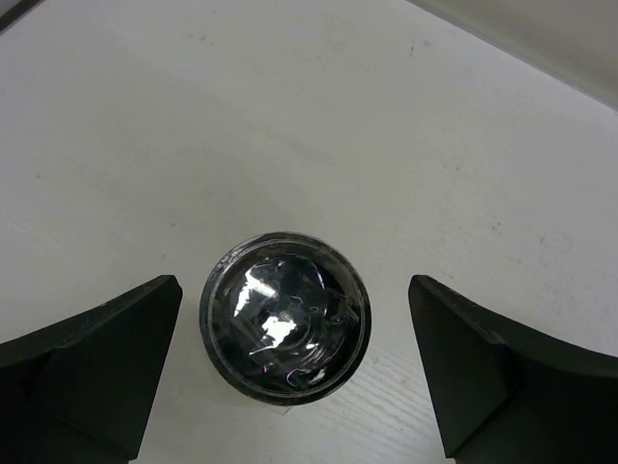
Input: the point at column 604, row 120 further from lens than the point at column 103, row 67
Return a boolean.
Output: True
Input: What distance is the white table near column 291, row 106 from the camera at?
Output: 35cm.
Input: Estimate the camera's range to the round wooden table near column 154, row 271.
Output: Not in this picture.
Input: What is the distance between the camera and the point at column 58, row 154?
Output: 29cm.
